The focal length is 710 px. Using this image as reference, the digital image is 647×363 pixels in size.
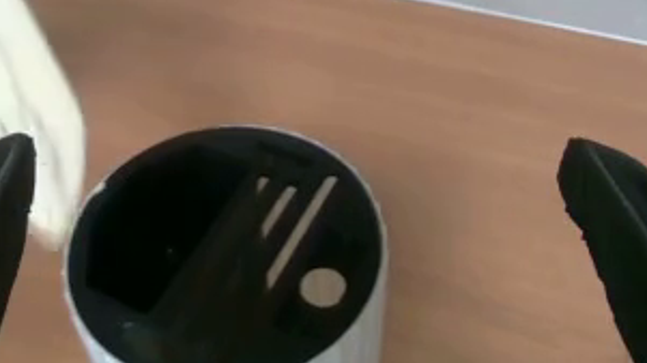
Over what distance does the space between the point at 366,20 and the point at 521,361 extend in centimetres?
38.2

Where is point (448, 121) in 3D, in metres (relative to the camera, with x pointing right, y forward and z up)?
(0.111, 0.651, 0.054)

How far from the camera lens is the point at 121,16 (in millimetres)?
765

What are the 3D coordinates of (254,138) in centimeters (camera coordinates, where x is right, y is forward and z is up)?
(-3.5, 34.7, 2.1)

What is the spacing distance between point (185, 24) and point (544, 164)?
39.4 centimetres

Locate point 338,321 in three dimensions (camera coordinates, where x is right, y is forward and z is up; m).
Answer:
(0.005, 0.300, -0.059)

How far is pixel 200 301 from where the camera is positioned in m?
0.309

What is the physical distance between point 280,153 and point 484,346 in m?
0.244

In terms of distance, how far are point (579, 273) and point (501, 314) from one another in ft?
0.234

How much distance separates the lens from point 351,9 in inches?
29.00

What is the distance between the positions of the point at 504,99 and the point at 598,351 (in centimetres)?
24.8

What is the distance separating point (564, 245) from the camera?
560mm

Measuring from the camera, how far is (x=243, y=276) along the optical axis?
1.036 ft

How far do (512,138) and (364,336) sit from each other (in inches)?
14.39

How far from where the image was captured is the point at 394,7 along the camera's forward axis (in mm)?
731

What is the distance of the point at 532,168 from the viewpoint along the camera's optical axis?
0.610m

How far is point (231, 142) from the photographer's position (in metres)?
0.347

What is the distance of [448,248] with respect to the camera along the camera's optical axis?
0.560 meters
